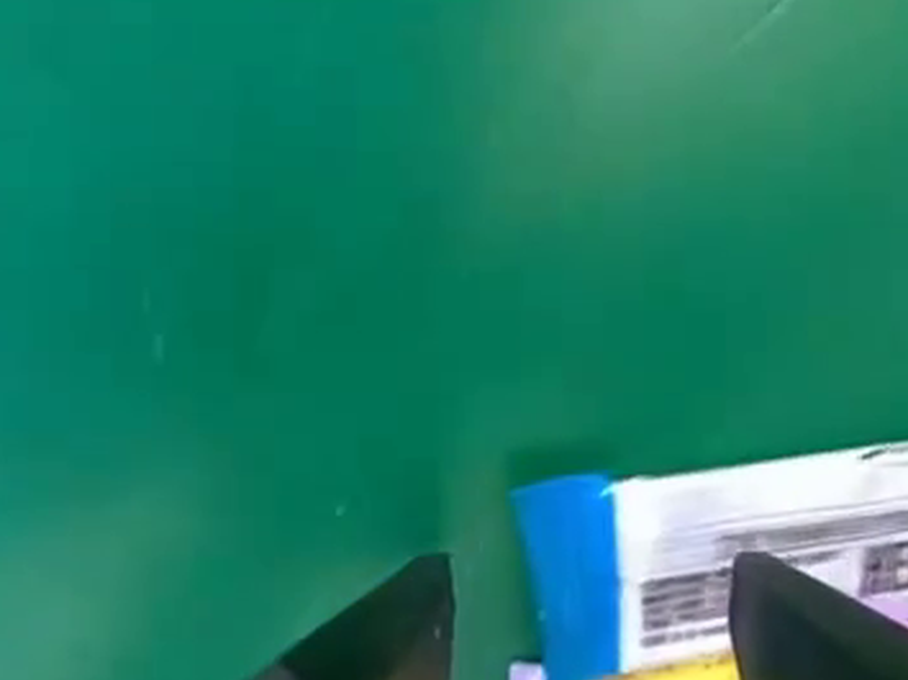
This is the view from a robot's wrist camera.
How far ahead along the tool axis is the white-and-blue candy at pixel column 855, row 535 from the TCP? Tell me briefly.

0.9 centimeters.

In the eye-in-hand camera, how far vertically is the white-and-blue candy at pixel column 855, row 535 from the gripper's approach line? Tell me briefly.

Estimate: 0.5 centimeters up.

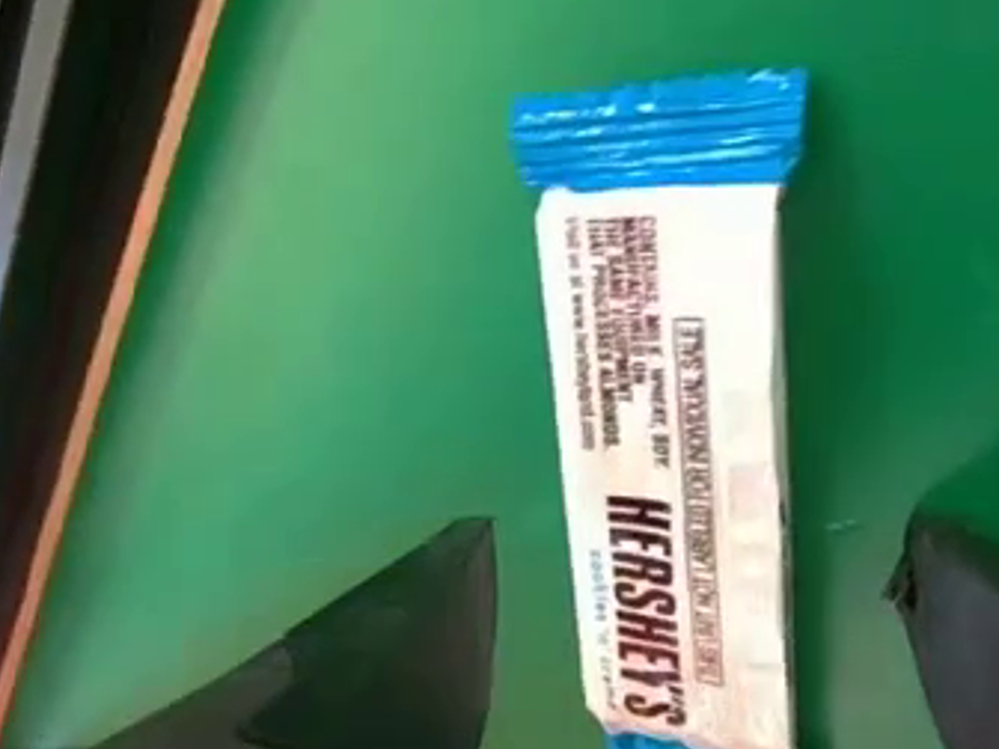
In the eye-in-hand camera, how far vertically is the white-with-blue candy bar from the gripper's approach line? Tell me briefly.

Estimate: 1.3 centimeters up.

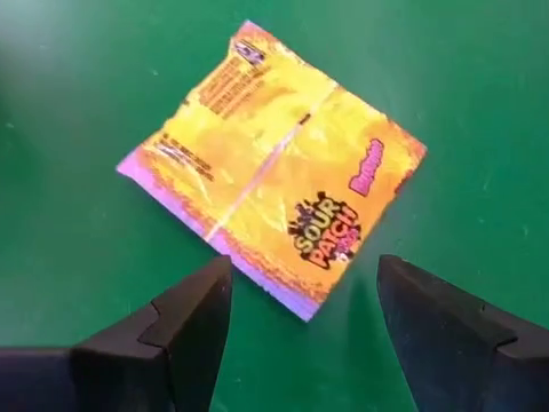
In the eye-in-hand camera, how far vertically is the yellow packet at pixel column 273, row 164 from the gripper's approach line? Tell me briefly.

Estimate: 2.6 centimeters up.

